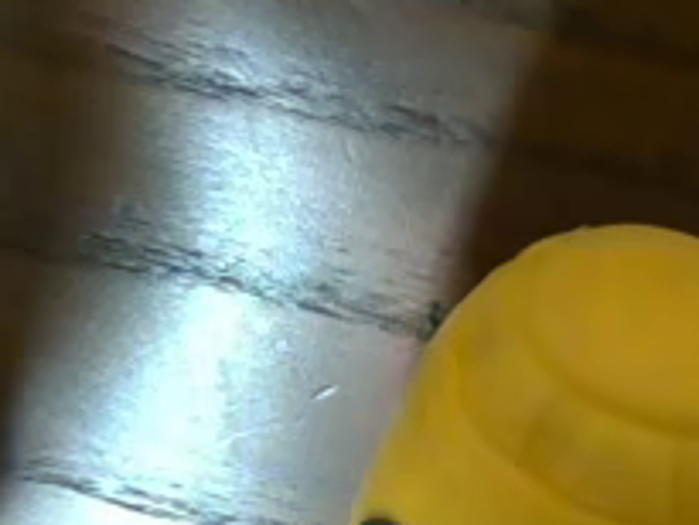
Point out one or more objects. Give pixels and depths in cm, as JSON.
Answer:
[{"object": "yellow-and-black screwdriver handle", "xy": [601, 516], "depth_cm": 6.2}]

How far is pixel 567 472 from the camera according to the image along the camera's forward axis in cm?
6.3

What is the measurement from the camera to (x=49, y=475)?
100mm

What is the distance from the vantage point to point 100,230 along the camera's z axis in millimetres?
84

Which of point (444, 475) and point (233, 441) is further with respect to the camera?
point (233, 441)

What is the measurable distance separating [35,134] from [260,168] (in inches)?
0.63

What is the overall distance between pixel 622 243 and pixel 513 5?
0.055ft

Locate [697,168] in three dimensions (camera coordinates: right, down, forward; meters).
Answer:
(0.024, -0.007, 0.075)

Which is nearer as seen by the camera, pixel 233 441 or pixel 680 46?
pixel 680 46

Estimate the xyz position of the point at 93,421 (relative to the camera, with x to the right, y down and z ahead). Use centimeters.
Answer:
(-2.1, 1.3, 9.6)

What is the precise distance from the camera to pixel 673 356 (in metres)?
0.063

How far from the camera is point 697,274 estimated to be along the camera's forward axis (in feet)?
0.216

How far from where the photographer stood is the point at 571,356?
0.064 metres

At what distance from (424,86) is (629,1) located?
0.015 meters

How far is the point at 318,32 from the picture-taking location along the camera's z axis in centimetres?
7.3

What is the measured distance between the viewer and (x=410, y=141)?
77 millimetres

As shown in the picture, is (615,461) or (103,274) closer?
(615,461)

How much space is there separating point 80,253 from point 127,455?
0.021 metres
